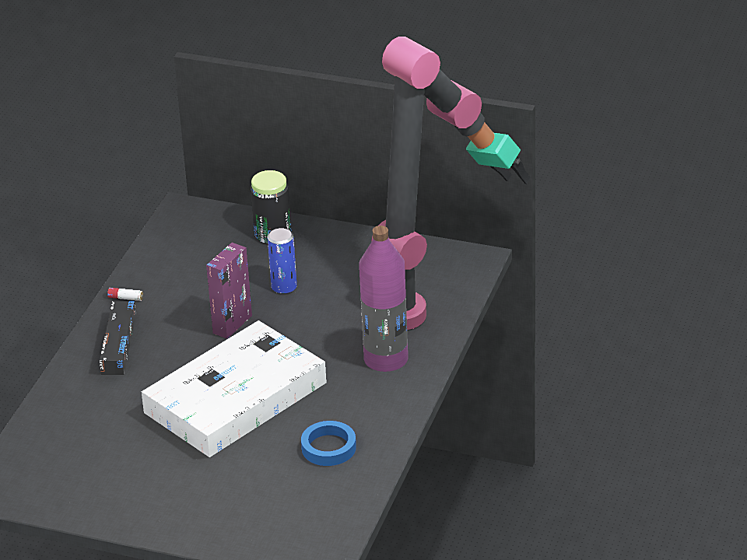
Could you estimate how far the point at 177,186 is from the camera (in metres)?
6.74

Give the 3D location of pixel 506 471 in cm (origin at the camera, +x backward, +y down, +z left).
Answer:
(-576.3, 43.9, -30.4)

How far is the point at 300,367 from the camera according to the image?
4.88 meters

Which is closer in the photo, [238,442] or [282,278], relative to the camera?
[238,442]

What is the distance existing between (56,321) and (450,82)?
68.59 inches

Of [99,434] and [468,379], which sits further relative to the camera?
[468,379]

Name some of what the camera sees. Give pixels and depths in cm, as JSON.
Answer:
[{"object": "box", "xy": [117, 338], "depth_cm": 501.1}, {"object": "bottle", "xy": [384, 304], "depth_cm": 485.3}]

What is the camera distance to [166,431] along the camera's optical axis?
4832mm

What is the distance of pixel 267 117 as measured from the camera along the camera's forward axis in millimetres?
5428

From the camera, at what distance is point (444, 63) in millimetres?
7182

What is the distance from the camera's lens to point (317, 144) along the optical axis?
17.800 feet

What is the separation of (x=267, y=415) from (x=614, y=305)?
163.2 centimetres

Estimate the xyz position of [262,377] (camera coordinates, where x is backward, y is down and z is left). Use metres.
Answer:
(-4.865, 0.189, 0.214)

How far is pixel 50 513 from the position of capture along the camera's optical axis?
465.6 centimetres

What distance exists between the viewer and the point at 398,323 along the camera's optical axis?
4.89m

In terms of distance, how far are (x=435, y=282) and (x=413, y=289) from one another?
0.15 metres

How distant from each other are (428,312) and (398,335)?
204 millimetres

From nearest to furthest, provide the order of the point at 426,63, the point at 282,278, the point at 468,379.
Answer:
the point at 426,63, the point at 282,278, the point at 468,379
